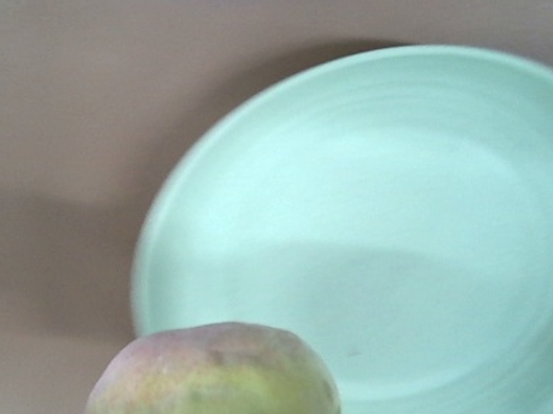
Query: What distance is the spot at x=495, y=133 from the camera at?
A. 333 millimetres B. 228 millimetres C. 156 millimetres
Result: B.
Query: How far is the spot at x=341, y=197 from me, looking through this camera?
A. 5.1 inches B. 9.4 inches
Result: B.
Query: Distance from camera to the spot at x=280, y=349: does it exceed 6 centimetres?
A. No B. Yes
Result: B.
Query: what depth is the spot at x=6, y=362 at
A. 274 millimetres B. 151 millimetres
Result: A.
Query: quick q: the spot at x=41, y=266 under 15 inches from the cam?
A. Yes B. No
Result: A.
